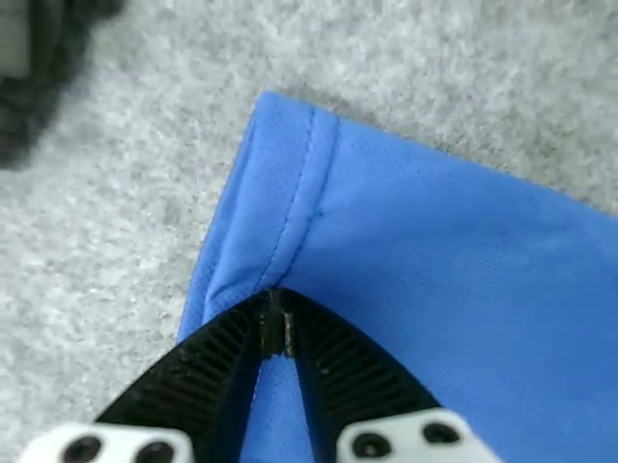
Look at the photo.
**Pixel (258, 444) or pixel (166, 426), farther from camera?**
pixel (258, 444)

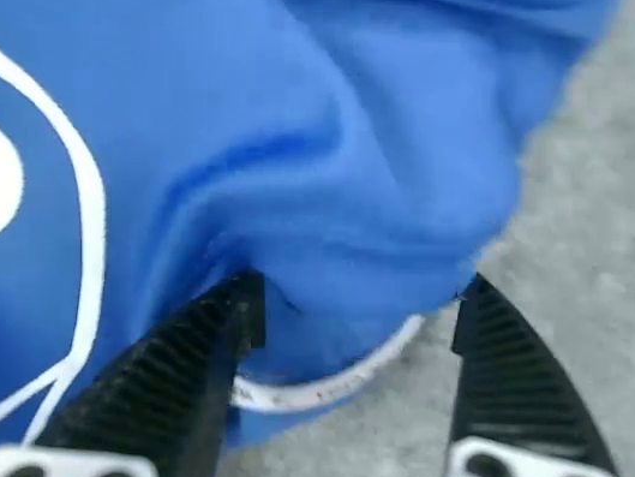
**Pixel (120, 327) or pixel (263, 160), farther from camera?**
pixel (120, 327)

